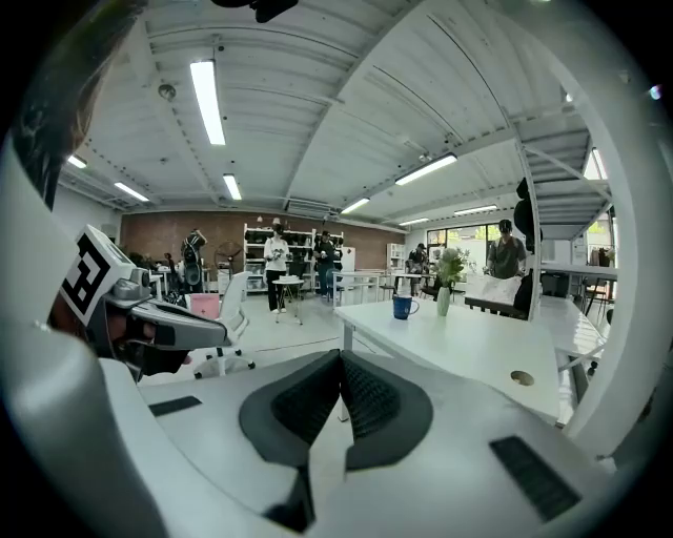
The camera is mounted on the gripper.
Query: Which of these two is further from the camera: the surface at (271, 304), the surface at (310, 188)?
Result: surface at (310, 188)
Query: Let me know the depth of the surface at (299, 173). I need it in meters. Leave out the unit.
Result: 3.08
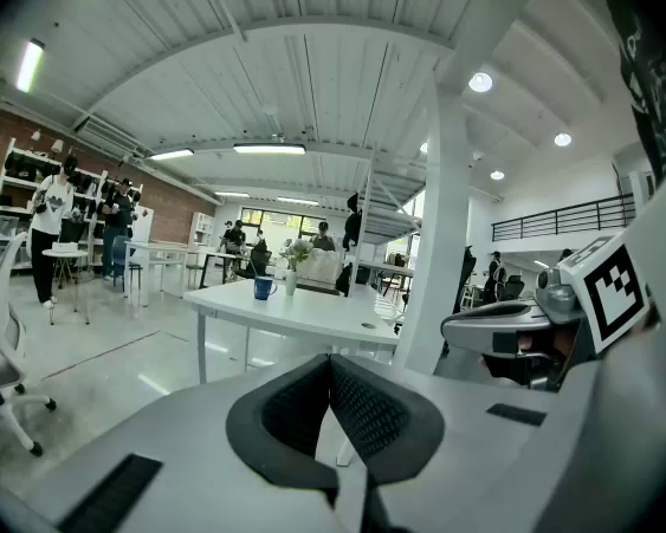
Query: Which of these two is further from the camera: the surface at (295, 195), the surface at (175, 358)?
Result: surface at (295, 195)
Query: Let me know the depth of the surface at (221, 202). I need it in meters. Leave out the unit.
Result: 4.95
